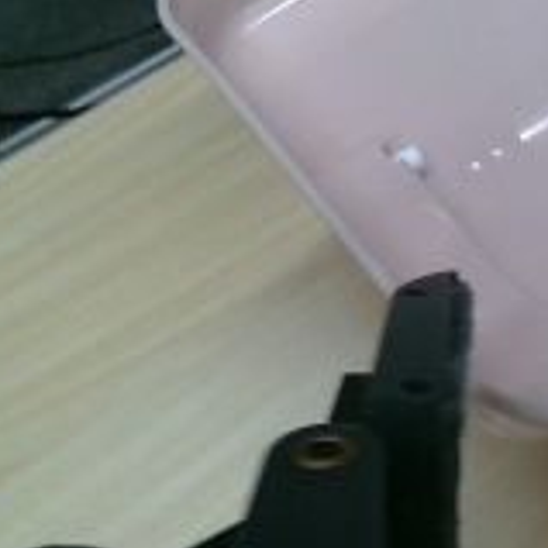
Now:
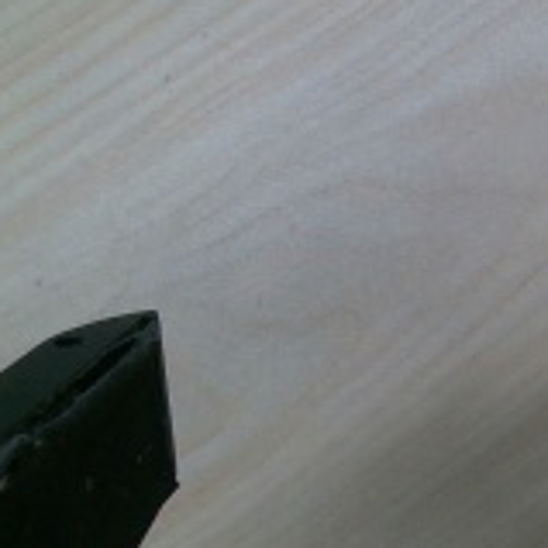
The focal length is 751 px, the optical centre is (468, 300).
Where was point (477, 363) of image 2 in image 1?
out of view
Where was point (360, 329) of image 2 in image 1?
out of view
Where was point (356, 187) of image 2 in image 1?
out of view
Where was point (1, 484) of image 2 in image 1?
on the gripper
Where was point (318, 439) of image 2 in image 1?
out of view
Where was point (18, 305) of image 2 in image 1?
out of view
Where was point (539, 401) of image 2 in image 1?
out of view
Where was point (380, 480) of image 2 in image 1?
out of view
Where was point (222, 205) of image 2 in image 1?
out of view
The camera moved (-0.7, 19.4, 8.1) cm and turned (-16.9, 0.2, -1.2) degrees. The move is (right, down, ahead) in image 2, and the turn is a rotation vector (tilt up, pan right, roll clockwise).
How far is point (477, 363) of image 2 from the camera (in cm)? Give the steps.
Same point in image 1: out of view, so can't triangulate
Depth by eye ≈ 13.8 cm
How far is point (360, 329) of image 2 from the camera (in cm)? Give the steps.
Same point in image 1: out of view, so can't triangulate
Depth by eye ≈ 14.0 cm
